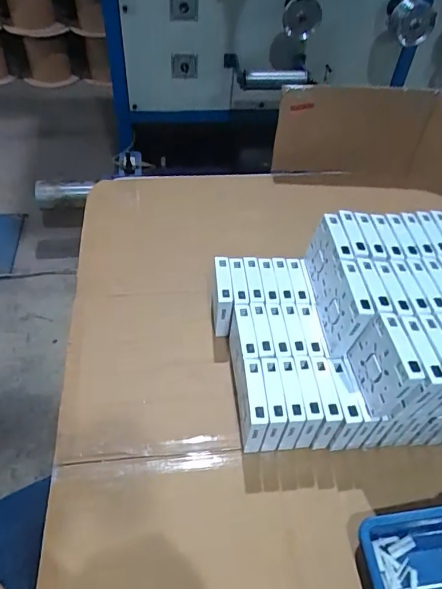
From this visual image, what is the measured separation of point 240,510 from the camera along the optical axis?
0.514 m

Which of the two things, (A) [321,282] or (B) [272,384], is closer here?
(B) [272,384]

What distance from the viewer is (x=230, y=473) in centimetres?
54.0

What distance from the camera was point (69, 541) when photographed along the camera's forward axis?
473 millimetres

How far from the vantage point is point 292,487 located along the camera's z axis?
535 mm

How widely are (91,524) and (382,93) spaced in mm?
887

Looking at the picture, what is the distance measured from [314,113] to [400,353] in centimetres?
60.3

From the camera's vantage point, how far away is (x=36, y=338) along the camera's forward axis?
1.518m

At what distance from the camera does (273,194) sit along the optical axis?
93.7 cm

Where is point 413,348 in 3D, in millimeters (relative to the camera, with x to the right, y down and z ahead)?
(206, 58, 474)

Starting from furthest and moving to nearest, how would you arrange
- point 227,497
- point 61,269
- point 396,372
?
point 61,269 → point 227,497 → point 396,372

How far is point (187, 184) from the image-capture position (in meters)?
0.948

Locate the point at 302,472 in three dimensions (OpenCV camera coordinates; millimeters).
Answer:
(101, 220, 545)

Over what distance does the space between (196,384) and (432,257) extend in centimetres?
36.0

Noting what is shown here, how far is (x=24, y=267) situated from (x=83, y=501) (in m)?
1.424

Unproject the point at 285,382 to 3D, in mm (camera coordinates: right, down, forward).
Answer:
(78, 107, 537)

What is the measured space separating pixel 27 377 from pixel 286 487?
1.131 meters

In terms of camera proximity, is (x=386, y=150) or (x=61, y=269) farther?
(x=61, y=269)

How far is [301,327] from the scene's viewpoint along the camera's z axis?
1.946 feet

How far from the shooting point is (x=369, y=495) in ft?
1.762

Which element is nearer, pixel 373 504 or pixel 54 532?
pixel 54 532

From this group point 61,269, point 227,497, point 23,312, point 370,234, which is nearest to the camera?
point 227,497

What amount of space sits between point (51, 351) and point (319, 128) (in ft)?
3.603
